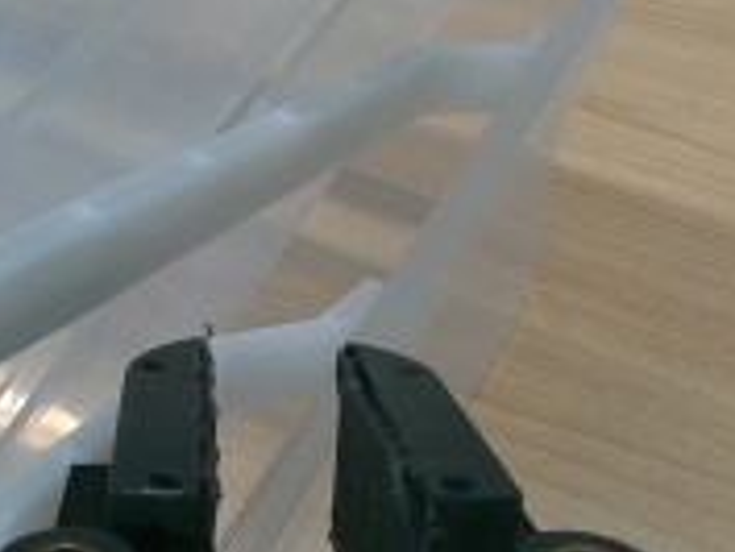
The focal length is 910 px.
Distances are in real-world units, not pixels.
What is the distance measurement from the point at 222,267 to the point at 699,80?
5.76 inches

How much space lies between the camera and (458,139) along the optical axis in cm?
27.4

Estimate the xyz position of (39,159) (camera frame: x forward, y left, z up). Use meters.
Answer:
(0.281, 0.106, 0.038)

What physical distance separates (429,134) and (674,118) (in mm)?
67

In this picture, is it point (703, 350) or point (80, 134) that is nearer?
point (703, 350)

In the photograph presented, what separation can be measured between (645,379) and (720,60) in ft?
0.363

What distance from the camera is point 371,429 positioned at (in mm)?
89

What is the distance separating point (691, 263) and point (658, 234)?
11 millimetres

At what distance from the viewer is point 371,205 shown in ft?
0.859

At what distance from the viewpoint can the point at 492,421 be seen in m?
0.222

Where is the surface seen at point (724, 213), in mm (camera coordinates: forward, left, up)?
(256, -90, 15)

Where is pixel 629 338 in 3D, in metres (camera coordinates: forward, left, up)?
(0.234, -0.062, -0.016)

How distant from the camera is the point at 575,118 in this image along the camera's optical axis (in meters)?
0.279

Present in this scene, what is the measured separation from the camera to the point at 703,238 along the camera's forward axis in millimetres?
251

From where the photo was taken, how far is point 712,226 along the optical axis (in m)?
0.253

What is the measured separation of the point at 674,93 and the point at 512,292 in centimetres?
8.8

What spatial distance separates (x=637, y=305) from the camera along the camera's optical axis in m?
0.240

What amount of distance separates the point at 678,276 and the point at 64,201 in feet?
0.570

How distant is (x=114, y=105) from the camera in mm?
294
